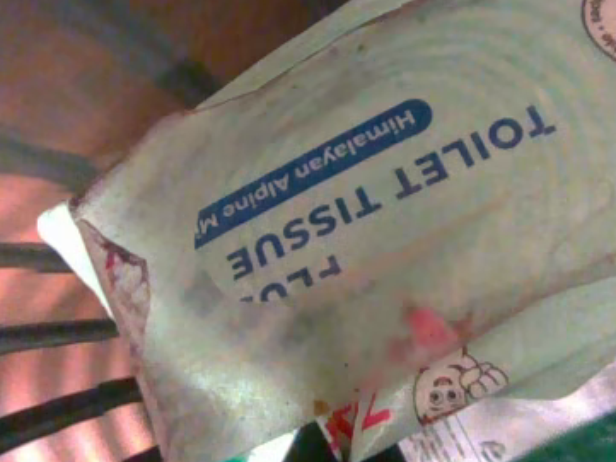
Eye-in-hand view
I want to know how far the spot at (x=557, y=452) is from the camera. Close to 0.188 meters.
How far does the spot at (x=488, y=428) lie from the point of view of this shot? 0.195 meters, roughly.
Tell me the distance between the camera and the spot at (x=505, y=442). The depth is 0.193 meters.
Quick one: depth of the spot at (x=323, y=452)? That's 0.074 meters.
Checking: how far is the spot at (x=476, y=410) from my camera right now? About 0.198 meters.
